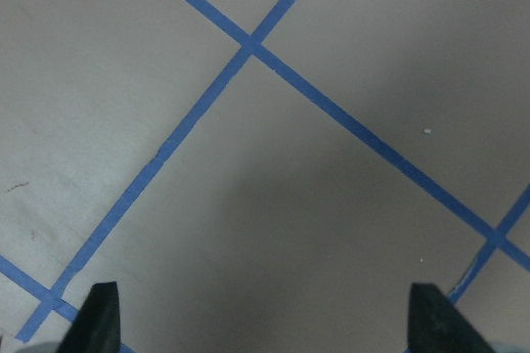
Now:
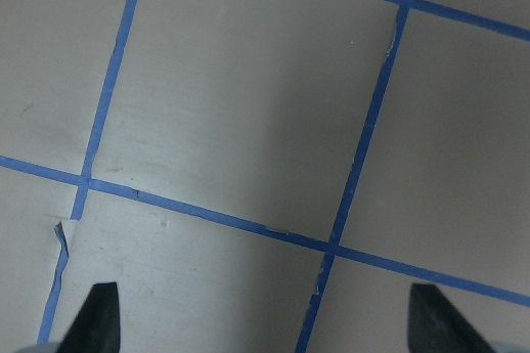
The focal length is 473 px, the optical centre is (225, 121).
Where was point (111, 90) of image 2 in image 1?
[128, 204]
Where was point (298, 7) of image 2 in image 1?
[378, 197]
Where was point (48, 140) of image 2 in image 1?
[29, 233]
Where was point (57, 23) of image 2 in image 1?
[100, 102]
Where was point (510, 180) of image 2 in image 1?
out of view
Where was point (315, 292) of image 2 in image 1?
out of view
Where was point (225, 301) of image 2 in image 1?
out of view
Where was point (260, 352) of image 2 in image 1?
out of view
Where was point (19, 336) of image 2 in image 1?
out of view
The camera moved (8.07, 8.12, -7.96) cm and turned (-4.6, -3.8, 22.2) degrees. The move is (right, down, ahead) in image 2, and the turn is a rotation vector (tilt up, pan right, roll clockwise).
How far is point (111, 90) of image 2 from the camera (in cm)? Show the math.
Same point in image 1: (128, 204)
Lens distortion: small
With the camera's turn undone = (128, 204) rotated by (4.6, 3.8, -22.2) degrees = (191, 189)
Parallax in y = 189 - 90 = 99 px
Pixels from centre = 189 - 121 = 68 px
Depth = (focal length * move down - pixels from centre * move ahead) / parallax = (473 * 8.12 - 68 * (-7.96)) / 99 = (3840.76 - (-541.28)) / 99 = 4382.04 / 99 = 44.3 cm
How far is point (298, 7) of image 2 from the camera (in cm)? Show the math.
Same point in image 1: (378, 197)
Lens distortion: small
With the camera's turn undone = (378, 197) rotated by (4.6, 3.8, -22.2) degrees = (423, 90)
Parallax in x = 423 - 298 = 125 px
Pixels from centre = 423 - 225 = 198 px
Depth = (focal length * move right - pixels from centre * move ahead) / parallax = (473 * 8.07 - 198 * (-7.96)) / 125 = (3817.11 - (-1576.08)) / 125 = 5393.19 / 125 = 43.1 cm
